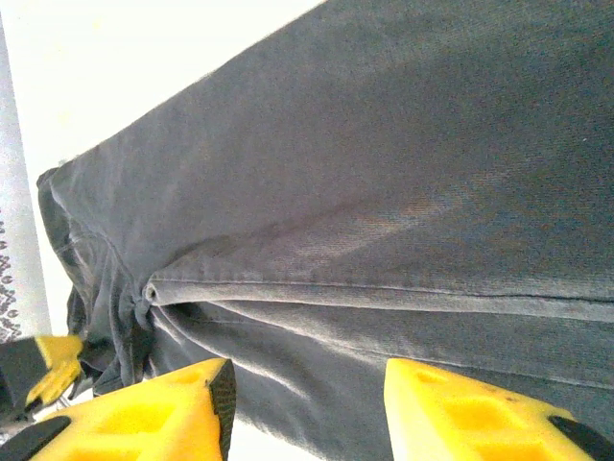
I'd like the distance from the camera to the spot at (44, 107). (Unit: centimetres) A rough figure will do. It's about 50 cm away.
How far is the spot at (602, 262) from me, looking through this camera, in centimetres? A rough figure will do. Depth: 12 cm.
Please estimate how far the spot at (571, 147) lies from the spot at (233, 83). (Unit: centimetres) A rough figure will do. About 18 cm.
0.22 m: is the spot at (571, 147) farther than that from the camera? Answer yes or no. No.
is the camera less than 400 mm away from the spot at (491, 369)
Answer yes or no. Yes.
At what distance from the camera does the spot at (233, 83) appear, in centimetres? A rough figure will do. It's about 23 cm away.
